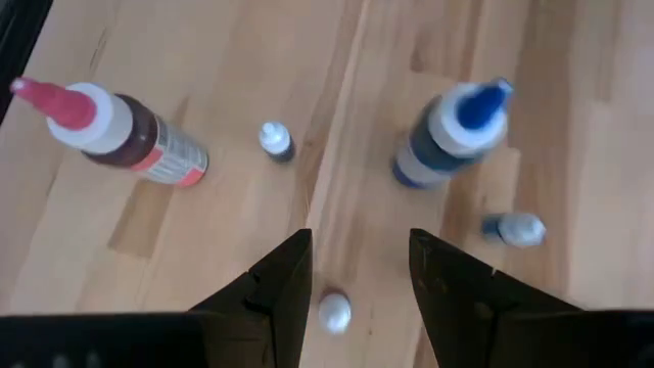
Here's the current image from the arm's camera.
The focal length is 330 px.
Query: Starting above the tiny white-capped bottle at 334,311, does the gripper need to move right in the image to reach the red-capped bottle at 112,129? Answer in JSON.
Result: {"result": "no"}
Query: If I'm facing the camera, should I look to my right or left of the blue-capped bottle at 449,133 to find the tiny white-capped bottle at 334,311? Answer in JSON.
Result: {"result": "right"}
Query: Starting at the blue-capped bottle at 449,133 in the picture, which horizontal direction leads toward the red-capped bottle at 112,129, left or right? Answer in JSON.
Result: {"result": "left"}
